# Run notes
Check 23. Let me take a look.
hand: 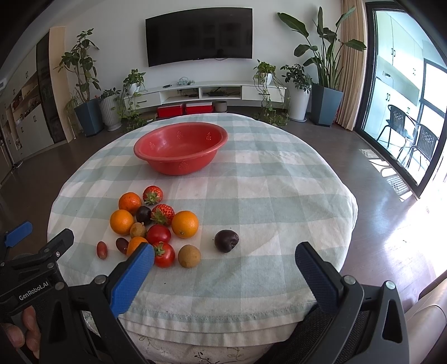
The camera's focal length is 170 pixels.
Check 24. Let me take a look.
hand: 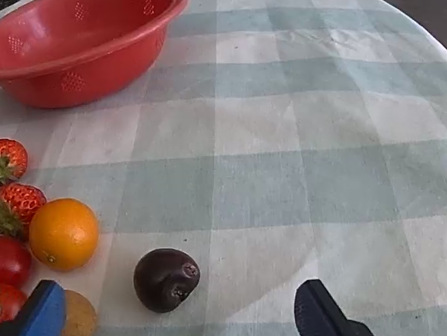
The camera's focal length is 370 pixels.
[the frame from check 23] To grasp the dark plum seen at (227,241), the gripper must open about 1.2 in.
